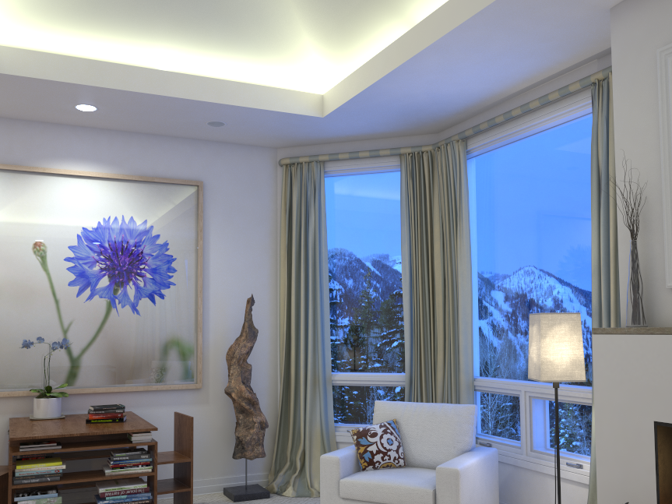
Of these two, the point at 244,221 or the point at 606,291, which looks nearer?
the point at 606,291

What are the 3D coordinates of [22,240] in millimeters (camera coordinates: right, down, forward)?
(-1997, -74, 4404)

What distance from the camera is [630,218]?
9.36 ft

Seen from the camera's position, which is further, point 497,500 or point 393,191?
point 393,191

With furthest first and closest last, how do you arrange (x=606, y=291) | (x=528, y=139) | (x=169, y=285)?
(x=169, y=285) → (x=528, y=139) → (x=606, y=291)

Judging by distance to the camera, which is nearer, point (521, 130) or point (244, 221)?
point (521, 130)

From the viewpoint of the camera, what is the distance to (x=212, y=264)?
4.93 metres

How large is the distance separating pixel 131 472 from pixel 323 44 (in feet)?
8.92

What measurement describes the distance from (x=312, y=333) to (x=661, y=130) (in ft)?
9.33

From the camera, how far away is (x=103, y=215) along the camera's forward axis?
4.63 metres

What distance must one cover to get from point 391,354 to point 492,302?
89 centimetres

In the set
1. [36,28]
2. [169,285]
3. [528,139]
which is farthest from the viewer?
[169,285]

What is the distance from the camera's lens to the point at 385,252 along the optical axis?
4975 millimetres

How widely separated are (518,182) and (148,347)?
2652 mm

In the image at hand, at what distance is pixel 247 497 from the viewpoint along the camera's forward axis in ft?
14.8

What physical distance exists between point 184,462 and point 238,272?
1.42 m

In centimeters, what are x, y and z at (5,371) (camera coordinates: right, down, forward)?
(-207, 75, 427)

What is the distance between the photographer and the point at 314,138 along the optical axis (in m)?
4.97

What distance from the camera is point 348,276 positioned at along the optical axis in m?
5.04

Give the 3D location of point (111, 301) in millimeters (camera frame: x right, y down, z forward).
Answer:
(-1499, 328, 4595)

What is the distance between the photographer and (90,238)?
458cm

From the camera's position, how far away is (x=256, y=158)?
5162 mm

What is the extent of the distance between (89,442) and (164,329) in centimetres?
113
